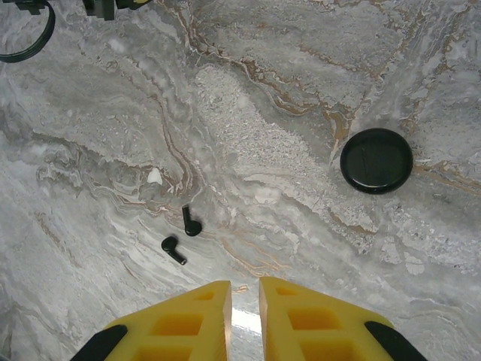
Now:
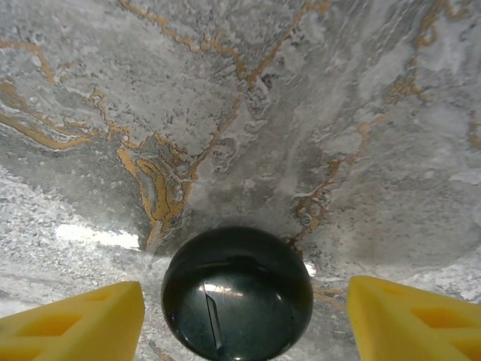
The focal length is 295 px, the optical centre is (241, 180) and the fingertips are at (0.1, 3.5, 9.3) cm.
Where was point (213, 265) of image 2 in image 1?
[364, 138]
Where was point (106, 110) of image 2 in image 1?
[319, 97]
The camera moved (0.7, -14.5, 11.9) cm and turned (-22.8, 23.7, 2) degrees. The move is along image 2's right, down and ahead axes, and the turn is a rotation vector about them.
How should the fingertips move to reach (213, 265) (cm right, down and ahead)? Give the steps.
Same point in image 1: (364, 138)
Lens distortion: small
Without the rotation = (364, 138) rotated by (22.8, -23.7, -2) degrees = (238, 9)
Parallax in y = 9 - 265 = -256 px
Pixels from centre = 9 - 180 = -171 px
Depth = (focal length * move down - pixels from centre * move ahead) / parallax = (295 * (-14.5) - (-171) * 11.9) / (-256) = (-4277.5 - (-2034.9)) / (-256) = -2242.6 / (-256) = 8.8 cm
Right of the camera = (x - centre x) * depth / focal length = (213 - 241) * 8.8 / 295 = -0.8 cm
Down from the camera = (y - centre y) * depth / focal length = (265 - 180) * 8.8 / 295 = 2.5 cm
From the fingertips = (right, down, depth) - fingertips = (-0.8, 2.5, 8.8) - (0.1, 3.5, 9.3) = (-0.9, -1.0, -0.5) cm
Is that point where the fingertips would close? maybe
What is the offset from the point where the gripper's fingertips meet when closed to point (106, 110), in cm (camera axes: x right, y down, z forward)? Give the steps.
Same point in image 1: (319, 97)
Lens distortion: small
Without the rotation = (319, 97) rotated by (22.8, -23.7, -2) degrees = (191, -53)
Parallax in y = -53 - 110 = -163 px
Pixels from centre = -53 - 180 = -233 px
Depth = (focal length * move down - pixels from centre * move ahead) / parallax = (295 * (-14.5) - (-233) * 11.9) / (-163) = (-4277.5 - (-2772.7)) / (-163) = -1504.8 / (-163) = 9.2 cm
Right of the camera = (x - centre x) * depth / focal length = (106 - 241) * 9.2 / 295 = -4.2 cm
Down from the camera = (y - centre y) * depth / focal length = (110 - 180) * 9.2 / 295 = -2.2 cm
From the fingertips = (right, down, depth) - fingertips = (-4.2, -2.2, 9.2) - (0.1, 3.5, 9.3) = (-4.3, -5.7, -0.1) cm
Is that point where the fingertips would close? no
